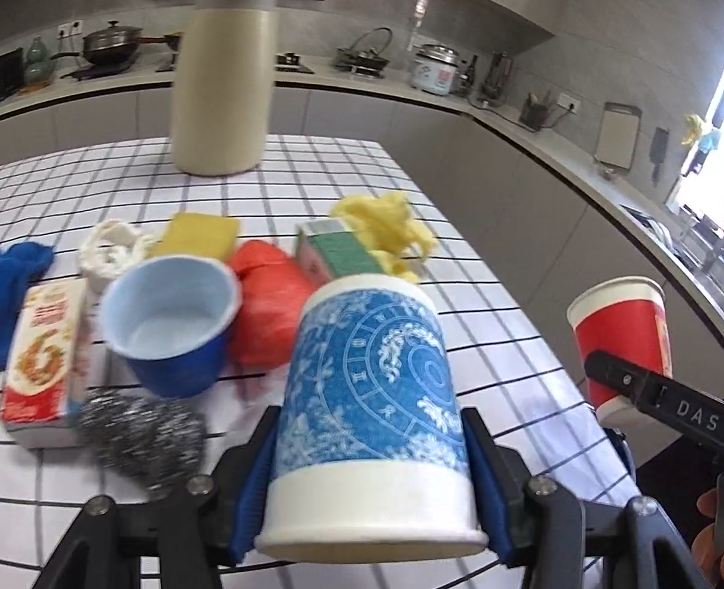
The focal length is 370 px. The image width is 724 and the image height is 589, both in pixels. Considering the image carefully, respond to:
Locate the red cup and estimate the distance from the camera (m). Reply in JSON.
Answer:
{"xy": [621, 342], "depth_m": 0.165}

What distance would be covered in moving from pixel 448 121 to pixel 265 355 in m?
1.899

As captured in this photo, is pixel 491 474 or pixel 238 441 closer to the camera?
pixel 491 474

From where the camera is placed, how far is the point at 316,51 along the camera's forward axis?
5.811ft

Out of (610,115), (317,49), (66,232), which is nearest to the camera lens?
(66,232)

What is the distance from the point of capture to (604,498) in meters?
0.192

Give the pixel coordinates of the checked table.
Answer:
(51, 511)

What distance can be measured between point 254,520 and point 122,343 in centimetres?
16.4

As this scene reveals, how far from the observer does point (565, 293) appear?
4.346 ft

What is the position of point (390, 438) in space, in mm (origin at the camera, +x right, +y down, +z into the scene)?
(6, 33, 80)

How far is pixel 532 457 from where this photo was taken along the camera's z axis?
8.33 inches

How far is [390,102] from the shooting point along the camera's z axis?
1601mm

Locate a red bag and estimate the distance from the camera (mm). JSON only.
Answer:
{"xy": [269, 309], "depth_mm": 200}

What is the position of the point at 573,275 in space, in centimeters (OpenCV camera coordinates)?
(84.1, -8.7, 127.9)

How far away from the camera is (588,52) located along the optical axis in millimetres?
1455

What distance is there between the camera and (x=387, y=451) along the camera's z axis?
0.077 m

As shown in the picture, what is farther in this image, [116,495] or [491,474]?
[116,495]

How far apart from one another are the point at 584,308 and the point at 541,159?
145.0 cm

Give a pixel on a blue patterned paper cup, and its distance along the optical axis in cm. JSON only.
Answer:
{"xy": [373, 409], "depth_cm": 8.5}

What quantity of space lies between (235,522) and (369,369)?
51mm

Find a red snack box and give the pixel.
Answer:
(45,356)

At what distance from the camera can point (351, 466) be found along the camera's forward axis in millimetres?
75

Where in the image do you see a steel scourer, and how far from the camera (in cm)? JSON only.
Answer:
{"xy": [144, 439], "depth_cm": 13.6}
